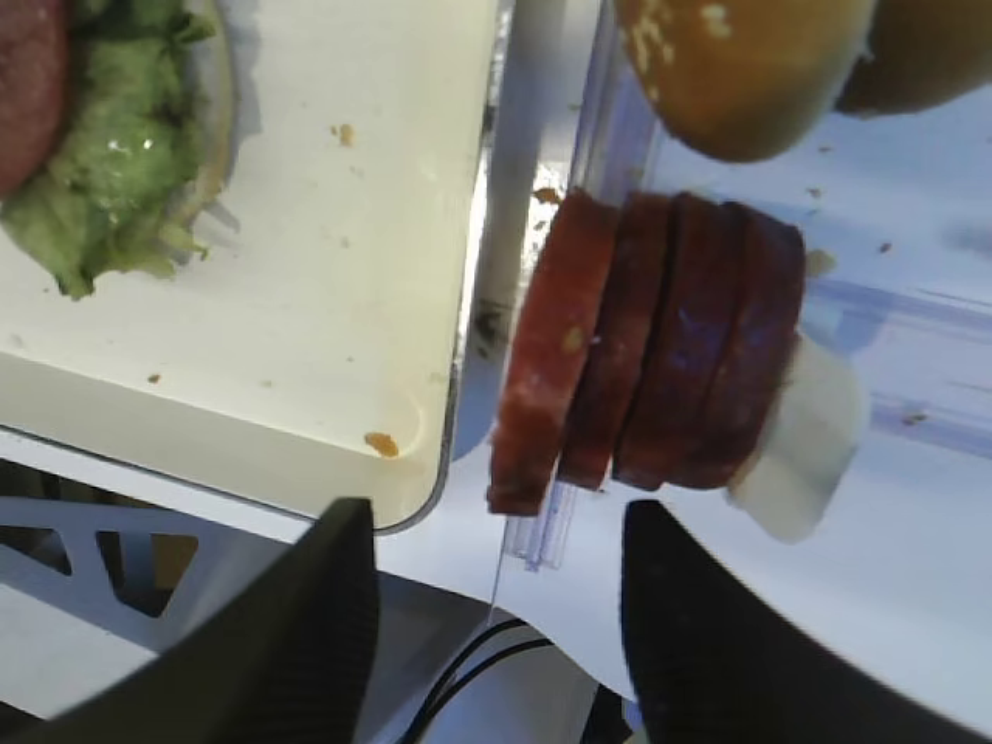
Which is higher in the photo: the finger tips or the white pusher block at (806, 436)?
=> In the photo, the white pusher block at (806, 436) appears higher than the finger tips.
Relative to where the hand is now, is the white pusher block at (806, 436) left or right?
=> Right, judging by the image.
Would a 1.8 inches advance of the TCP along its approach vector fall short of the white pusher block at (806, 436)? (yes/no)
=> no
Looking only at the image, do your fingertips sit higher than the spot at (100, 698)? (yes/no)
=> Yes.
